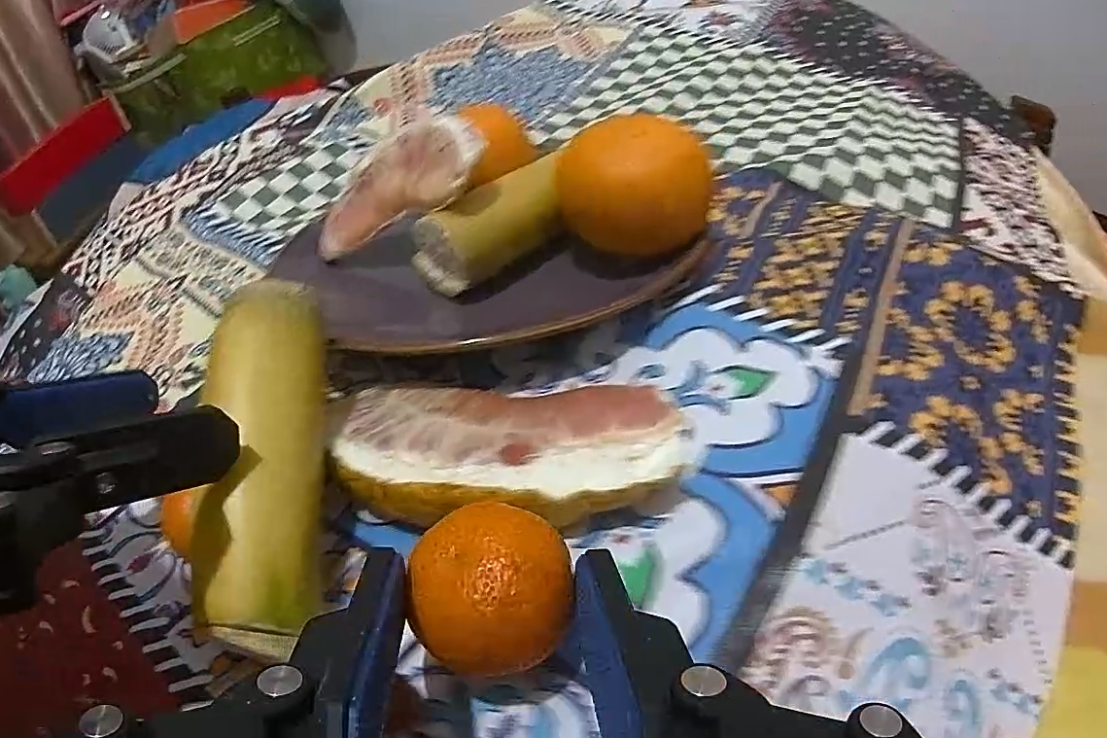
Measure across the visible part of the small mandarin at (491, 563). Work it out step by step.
Actual size ≈ 3.7 cm
Edges: (491, 500), (491, 678)
Size in pixels = 678 - 500 = 178 px
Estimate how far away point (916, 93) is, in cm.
31.4
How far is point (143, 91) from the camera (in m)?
1.302
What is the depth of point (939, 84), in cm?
31.9
